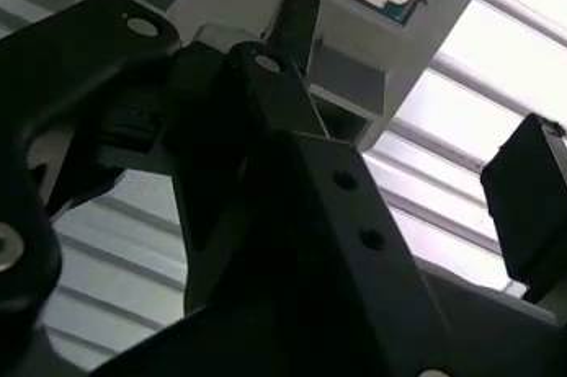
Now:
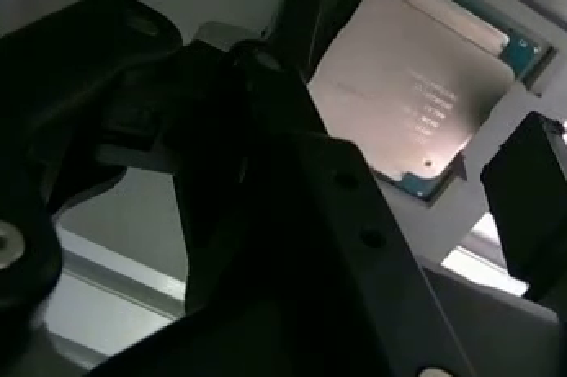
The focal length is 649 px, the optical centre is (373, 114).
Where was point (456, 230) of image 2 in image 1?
[426, 52]
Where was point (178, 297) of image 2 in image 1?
hidden
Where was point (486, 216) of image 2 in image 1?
[448, 44]
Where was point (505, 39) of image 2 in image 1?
out of view
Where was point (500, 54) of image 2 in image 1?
out of view
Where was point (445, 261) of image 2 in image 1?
[423, 81]
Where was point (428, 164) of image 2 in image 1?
out of view
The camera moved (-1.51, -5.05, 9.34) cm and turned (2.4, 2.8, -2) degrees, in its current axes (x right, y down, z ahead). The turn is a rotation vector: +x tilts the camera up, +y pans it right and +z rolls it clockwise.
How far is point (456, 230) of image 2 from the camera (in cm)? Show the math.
In image 1: (426, 52)
Lens distortion: small
With the camera's turn undone = (426, 52) rotated by (-2.4, -2.8, 2) degrees = (396, 81)
Disparity in y = 81 - 230 = -149 px
Pixels from centre = 81 - 114 = -33 px
Depth = (focal length * move down - pixels from centre * move ahead) / disparity = (649 * (-5.05) - (-33) * 9.34) / (-149) = (-3277.45 - (-308.22)) / (-149) = -2969.23 / (-149) = 19.9 cm
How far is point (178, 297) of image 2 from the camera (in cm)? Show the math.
In image 1: hidden, so can't triangulate
Estimated depth ≈ 22.1 cm
